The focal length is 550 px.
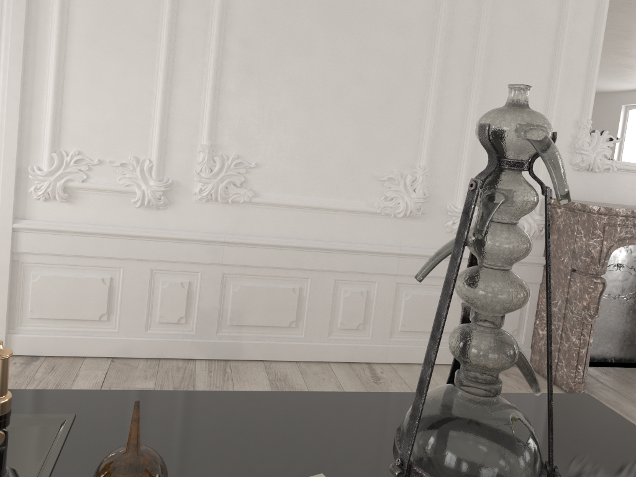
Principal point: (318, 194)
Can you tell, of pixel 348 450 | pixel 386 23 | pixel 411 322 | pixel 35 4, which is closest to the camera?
pixel 348 450

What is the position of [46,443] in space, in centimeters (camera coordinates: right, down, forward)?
(-45, 41, 91)

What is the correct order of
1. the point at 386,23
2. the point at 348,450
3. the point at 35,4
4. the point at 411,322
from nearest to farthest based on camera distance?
the point at 348,450 → the point at 35,4 → the point at 386,23 → the point at 411,322

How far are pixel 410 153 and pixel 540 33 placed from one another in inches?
48.5

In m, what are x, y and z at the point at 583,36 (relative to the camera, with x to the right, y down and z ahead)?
(1.85, -1.10, 3.82)

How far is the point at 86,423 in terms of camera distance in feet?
3.21

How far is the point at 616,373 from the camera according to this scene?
4058 mm

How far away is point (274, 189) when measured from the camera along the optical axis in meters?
3.47

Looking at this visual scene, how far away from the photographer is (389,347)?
373 centimetres

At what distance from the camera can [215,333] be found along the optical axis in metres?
3.48

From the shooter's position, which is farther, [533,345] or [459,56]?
[533,345]

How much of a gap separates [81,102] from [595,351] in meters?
4.08

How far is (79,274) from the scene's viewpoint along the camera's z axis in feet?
10.7

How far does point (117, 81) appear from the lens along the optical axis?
3.20 m

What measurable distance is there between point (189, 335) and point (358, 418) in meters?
2.54

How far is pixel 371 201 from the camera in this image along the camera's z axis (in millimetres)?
3619

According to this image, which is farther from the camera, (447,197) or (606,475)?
(447,197)

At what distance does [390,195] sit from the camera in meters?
3.61

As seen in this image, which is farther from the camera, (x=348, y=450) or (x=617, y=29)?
(x=617, y=29)

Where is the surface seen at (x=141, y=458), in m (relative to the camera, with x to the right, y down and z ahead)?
(-0.26, 0.39, 0.81)

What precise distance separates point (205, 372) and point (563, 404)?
2.44 meters

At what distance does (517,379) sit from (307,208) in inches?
72.8

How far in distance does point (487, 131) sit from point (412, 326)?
10.5ft
